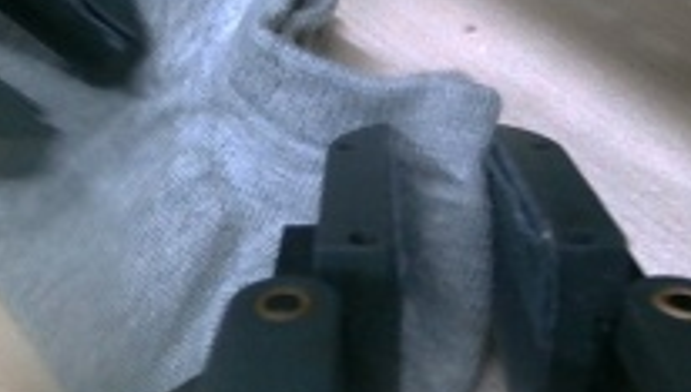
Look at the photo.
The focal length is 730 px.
**How far from the camera would you say point (518, 266) is?**
8.1 centimetres.

**depth from camera for point (350, 219)**
I'd say 7.7 centimetres.

**How far away does point (360, 185) sit from the point where this was shot?**
Depth: 8.3 centimetres.

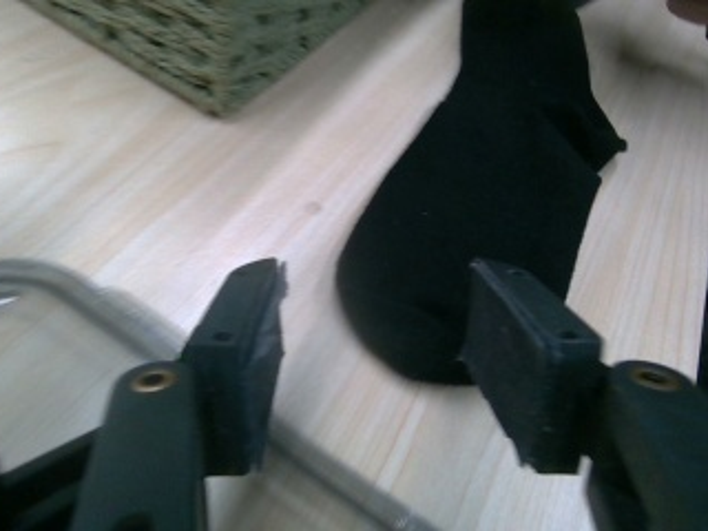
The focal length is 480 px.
**How far from the camera would you say point (337, 507) is?**
12.5 centimetres.

**depth from camera for point (222, 153)**
I'd say 17.9 centimetres.

**How far away does point (529, 330) sit from the point where this was shot?**
Depth: 7.8 centimetres.

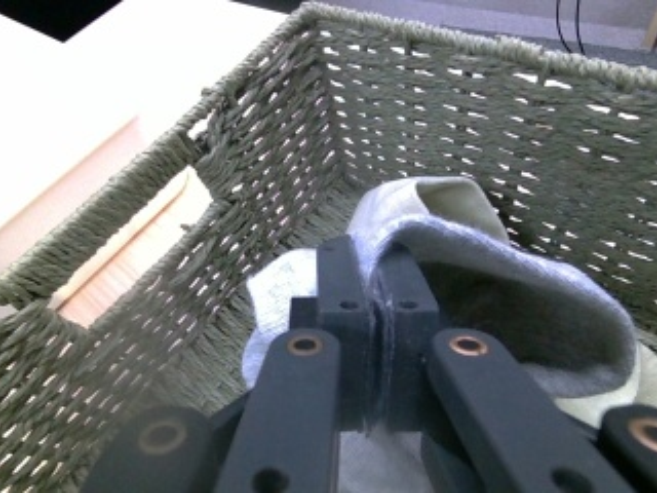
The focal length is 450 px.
**How far from the camera would you say point (417, 35) is?**
18.0 centimetres.

**depth from camera for point (649, 132)**
I'd say 15.1 centimetres.

**How far away does point (621, 253) sit from the point where this was shot?**
Depth: 19.6 centimetres.

